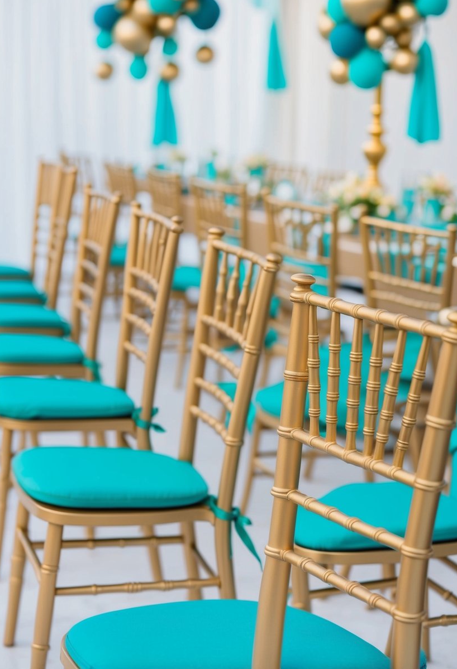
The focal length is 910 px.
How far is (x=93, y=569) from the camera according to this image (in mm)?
2294

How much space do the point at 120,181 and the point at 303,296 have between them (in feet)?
13.8

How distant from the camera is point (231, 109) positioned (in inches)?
325

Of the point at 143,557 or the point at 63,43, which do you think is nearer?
the point at 143,557

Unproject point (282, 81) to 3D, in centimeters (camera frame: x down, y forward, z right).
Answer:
(-162, 580, 34)

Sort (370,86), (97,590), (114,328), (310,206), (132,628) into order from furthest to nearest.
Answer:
(114,328), (370,86), (310,206), (97,590), (132,628)

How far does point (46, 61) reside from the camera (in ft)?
23.9

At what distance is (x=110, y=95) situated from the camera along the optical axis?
7536 mm

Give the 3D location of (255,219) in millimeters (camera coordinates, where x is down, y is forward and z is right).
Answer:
(-518, 4097, 122)

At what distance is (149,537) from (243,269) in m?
2.22

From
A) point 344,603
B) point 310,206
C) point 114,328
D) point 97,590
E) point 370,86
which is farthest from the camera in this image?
point 114,328

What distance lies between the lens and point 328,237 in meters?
3.57

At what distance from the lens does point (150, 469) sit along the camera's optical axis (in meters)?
1.71

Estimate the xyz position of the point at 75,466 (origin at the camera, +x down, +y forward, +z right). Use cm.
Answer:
(24, 166, -28)

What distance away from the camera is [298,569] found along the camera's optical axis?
1.65 m

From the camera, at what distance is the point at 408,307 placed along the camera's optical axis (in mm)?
2750

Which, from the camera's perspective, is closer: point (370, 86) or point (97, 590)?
point (97, 590)

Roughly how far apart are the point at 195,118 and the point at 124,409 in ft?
20.9

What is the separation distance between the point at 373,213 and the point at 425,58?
1045 millimetres

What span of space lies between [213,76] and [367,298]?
5771 millimetres

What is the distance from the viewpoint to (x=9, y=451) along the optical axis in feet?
7.21

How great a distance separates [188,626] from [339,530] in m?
0.38

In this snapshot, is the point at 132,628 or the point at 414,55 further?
the point at 414,55
